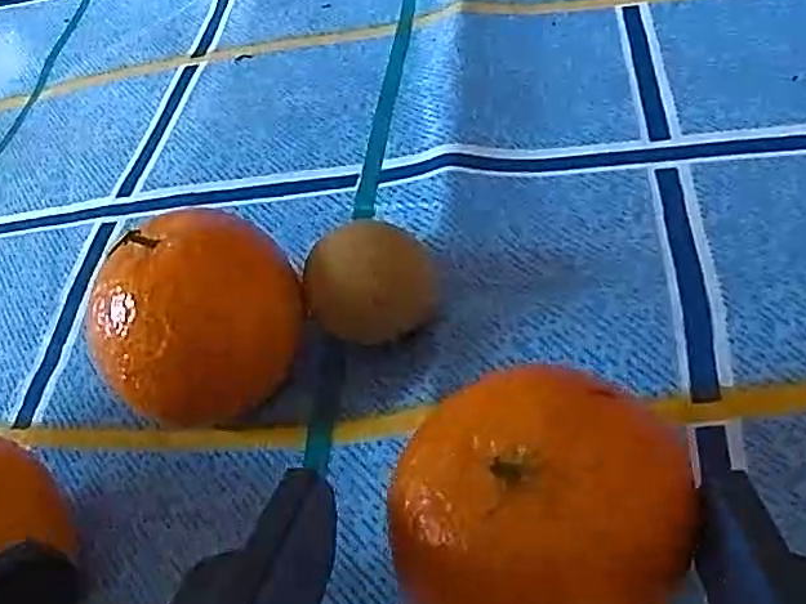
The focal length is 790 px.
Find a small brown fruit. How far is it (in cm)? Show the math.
Position in the image: (368, 282)
Edges: (302, 282), (437, 282)
Span in pixels = 437 - 302 = 135 px
True span: about 2.7 cm
Distance from the camera = focal length * true span / span in pixels = 790 * 2.7 / 135 = 15.8 cm
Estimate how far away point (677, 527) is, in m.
0.10
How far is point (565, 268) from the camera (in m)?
0.18
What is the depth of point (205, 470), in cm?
14.9
